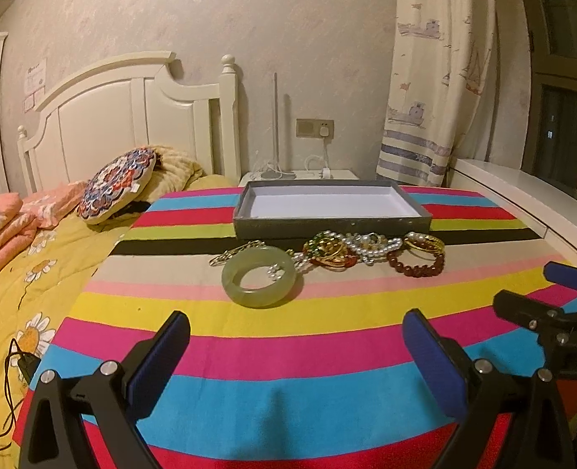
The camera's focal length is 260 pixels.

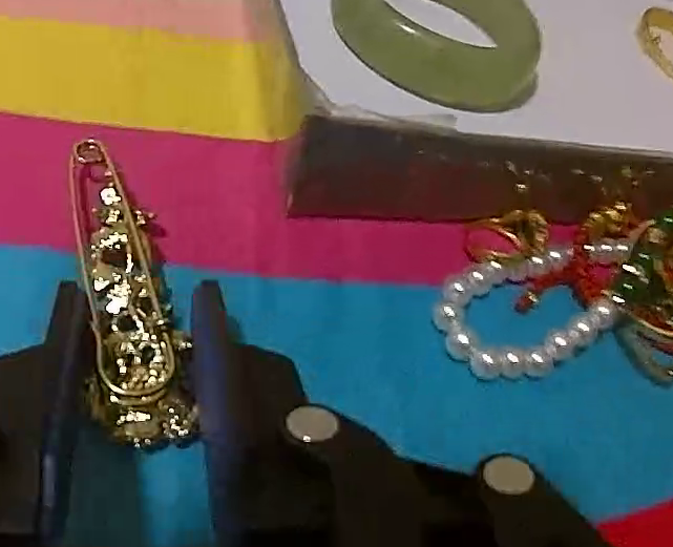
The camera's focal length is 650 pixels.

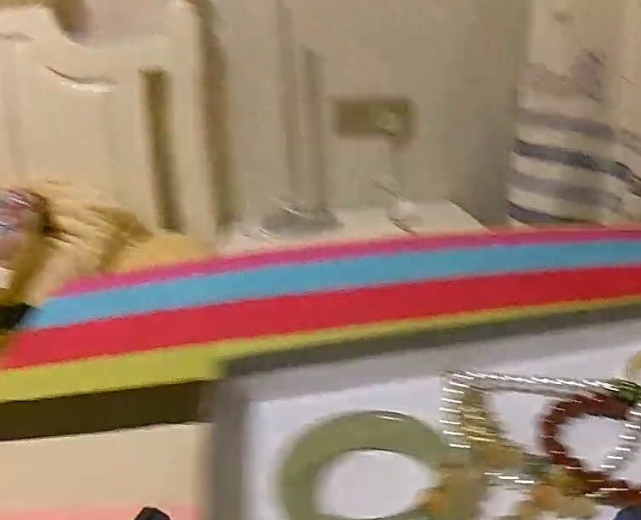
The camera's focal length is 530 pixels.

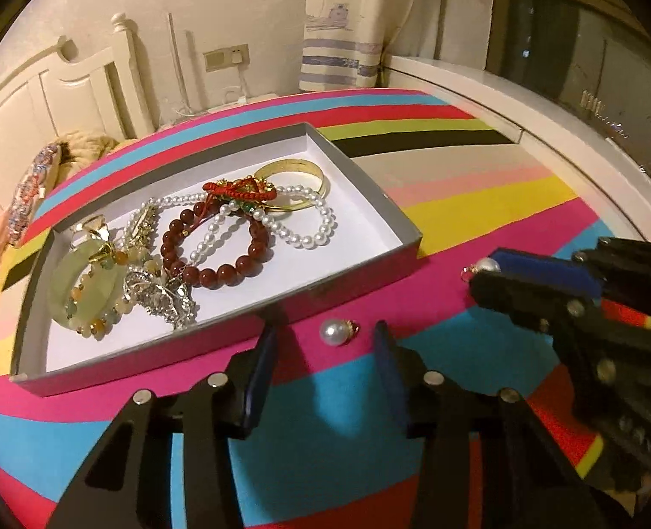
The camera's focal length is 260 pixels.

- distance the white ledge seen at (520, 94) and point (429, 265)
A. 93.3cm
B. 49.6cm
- B
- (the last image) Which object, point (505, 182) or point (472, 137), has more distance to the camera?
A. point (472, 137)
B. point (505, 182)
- A
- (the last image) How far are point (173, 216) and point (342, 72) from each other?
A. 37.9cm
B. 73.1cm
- B
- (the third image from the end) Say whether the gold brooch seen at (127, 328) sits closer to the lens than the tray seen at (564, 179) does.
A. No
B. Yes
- B
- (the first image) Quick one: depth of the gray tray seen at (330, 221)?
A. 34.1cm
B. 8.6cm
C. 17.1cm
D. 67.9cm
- A
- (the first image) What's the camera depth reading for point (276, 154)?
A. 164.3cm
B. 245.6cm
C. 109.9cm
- C
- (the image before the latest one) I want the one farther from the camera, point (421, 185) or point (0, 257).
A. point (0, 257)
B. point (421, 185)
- B
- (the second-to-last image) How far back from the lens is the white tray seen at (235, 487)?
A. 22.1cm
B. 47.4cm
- A
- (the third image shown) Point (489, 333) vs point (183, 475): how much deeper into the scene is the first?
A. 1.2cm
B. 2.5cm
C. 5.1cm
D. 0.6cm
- C
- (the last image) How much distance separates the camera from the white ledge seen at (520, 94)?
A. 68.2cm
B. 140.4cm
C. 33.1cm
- C
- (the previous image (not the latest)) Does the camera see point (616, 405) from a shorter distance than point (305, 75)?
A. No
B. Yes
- B
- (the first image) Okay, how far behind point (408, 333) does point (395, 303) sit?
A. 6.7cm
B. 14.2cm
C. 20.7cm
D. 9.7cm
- B
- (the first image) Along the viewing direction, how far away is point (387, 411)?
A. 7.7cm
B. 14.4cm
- B
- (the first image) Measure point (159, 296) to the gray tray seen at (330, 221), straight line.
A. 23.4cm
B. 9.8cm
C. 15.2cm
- A
